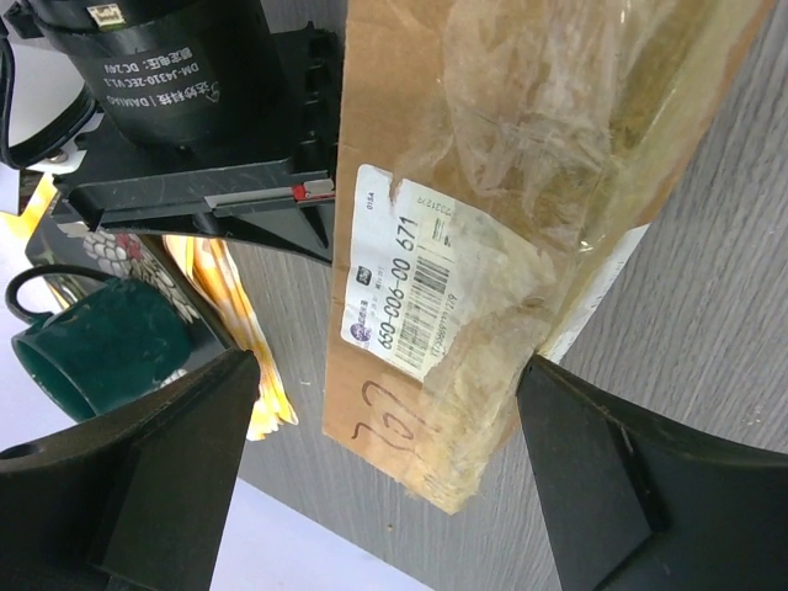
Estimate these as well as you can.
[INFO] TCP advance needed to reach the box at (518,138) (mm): 9
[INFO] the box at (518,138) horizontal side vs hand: right
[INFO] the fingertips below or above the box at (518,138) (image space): below
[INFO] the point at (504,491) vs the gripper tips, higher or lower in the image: lower
